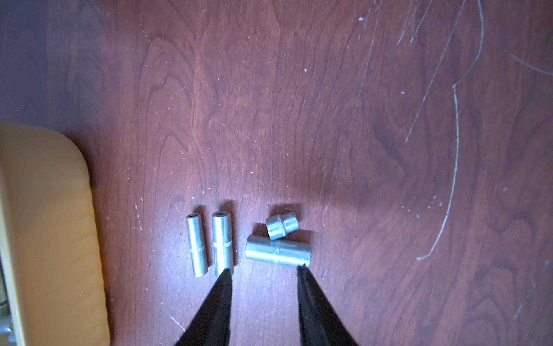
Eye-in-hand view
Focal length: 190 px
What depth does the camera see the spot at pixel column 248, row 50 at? 145mm
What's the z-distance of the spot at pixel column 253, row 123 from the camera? 149mm
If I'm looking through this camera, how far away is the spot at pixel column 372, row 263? 144mm
